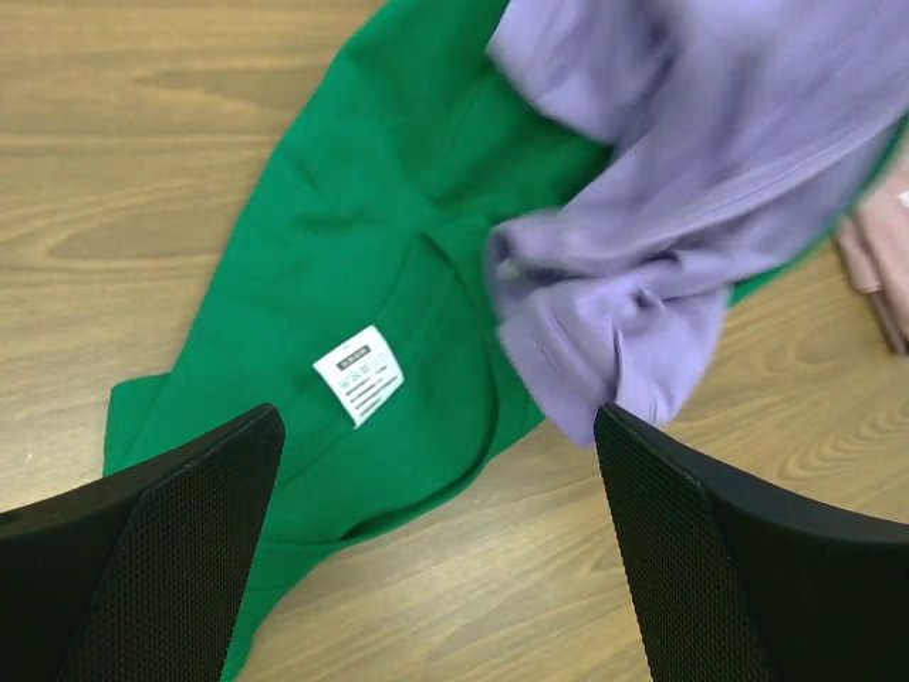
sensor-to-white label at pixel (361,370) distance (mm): 233
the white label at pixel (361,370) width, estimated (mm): 30
